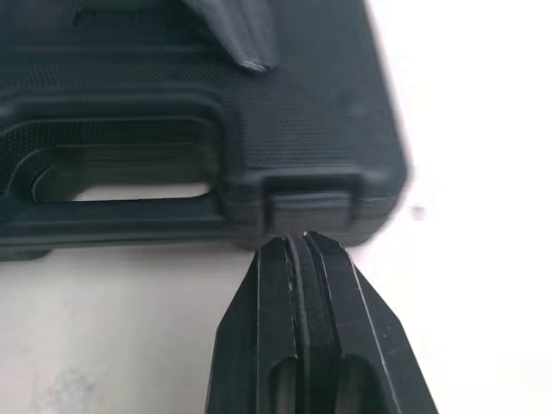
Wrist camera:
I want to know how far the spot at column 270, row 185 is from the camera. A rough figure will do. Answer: Close to 0.11 meters.
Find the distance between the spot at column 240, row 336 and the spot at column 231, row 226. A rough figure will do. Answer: I get 0.07 meters.
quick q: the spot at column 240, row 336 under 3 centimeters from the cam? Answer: no
